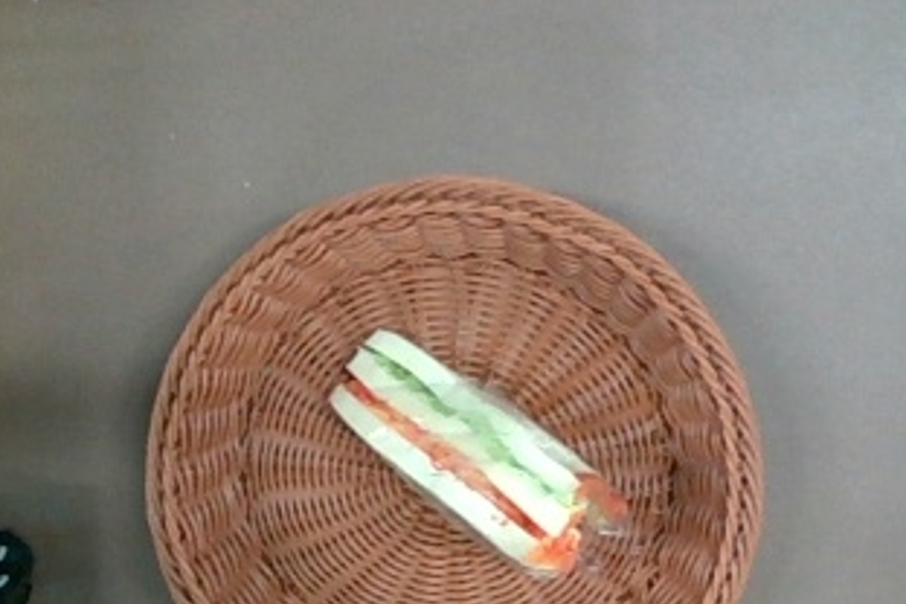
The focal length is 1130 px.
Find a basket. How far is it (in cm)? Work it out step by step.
Pixel: (248, 590)
Endpoints: (146, 477), (762, 477)
Span in the image = 762 - 146 = 616 px
Real span ~ 29.2 cm
Distance = focal length * real span / span in the image = 1130 * 29.2 / 616 = 53.6 cm
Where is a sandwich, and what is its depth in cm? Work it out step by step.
Pixel: (468, 448)
Endpoints: (440, 507), (516, 407)
Span in the image = sqrt((516 - 440)**2 + (507 - 407)**2) = 126 px
Real span ~ 5.4 cm
Distance = focal length * real span / span in the image = 1130 * 5.4 / 126 = 48.4 cm
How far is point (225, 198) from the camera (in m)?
0.571
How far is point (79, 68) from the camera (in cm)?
56.4
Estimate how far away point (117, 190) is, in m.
0.574
